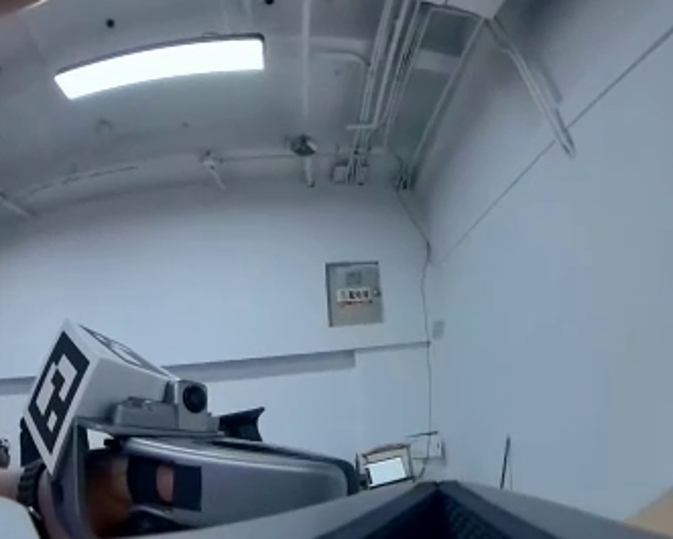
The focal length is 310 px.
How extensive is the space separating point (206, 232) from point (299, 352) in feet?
4.198

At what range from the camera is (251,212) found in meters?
2.752

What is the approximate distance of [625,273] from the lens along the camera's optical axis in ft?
2.253

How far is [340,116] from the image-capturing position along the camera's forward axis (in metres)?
2.476

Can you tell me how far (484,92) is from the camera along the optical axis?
1571mm

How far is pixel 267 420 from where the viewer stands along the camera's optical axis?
226.9cm

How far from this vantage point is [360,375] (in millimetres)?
2352

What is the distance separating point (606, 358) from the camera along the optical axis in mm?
734

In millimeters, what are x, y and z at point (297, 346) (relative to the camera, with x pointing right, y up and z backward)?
(-313, -585, -2397)

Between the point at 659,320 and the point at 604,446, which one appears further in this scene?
the point at 604,446

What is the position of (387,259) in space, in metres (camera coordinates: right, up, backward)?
(0.421, 0.092, -2.617)

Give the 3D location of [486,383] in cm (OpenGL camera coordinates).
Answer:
(87.4, -66.7, -157.9)

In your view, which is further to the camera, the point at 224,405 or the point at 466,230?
the point at 224,405

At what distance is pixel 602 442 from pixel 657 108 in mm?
1138

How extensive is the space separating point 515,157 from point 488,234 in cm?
44.8

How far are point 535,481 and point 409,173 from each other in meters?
2.528

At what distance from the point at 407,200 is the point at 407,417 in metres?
1.920

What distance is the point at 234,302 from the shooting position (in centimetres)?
251.5

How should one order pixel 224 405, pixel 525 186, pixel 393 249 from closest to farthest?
pixel 525 186, pixel 224 405, pixel 393 249

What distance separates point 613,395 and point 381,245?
213.3 centimetres

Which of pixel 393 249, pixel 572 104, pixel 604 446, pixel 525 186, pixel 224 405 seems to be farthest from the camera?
pixel 393 249

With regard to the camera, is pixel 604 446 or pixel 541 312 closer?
pixel 604 446

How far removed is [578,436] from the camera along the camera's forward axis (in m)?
0.815
